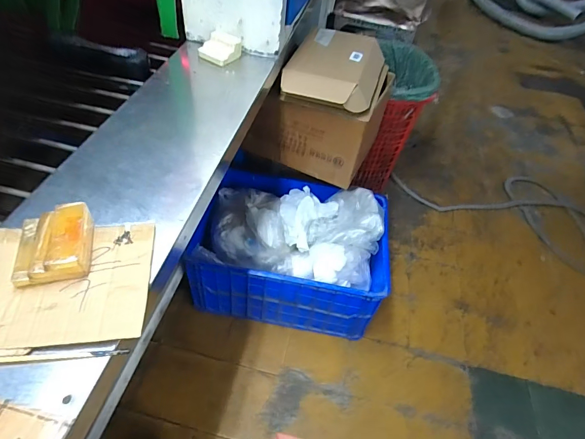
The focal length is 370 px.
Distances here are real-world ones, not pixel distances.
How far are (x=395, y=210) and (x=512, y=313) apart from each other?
0.644m

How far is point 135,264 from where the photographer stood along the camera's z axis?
18.87 inches

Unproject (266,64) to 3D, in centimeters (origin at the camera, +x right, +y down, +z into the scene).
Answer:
(-6.5, -39.7, 93.4)

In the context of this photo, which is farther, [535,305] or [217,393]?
[535,305]

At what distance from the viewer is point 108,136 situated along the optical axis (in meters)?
0.658

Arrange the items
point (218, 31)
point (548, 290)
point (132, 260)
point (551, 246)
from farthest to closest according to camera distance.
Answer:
point (551, 246), point (548, 290), point (218, 31), point (132, 260)

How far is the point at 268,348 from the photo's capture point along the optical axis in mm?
1229

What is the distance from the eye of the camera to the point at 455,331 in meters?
1.362

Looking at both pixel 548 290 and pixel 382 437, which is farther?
pixel 548 290

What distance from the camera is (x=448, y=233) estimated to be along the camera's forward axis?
172.3 cm

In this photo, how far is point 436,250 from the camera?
163.7 centimetres

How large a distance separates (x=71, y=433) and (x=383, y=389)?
42.30 inches

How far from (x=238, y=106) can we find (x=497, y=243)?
4.847 ft

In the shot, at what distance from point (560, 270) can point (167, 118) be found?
5.813ft

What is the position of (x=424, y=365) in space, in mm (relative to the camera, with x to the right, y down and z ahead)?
(455, 506, 1263)

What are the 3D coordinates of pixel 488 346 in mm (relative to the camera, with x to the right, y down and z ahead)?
(721, 466, 1342)

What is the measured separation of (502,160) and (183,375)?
2.111 m

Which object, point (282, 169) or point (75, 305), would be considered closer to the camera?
point (75, 305)

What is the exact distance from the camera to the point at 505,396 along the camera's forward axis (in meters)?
1.280

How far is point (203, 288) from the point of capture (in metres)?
1.165

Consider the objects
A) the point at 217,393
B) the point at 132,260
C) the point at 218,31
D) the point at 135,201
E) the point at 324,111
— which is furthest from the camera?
the point at 217,393

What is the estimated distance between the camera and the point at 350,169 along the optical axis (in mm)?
1136

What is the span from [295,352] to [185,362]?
0.361m
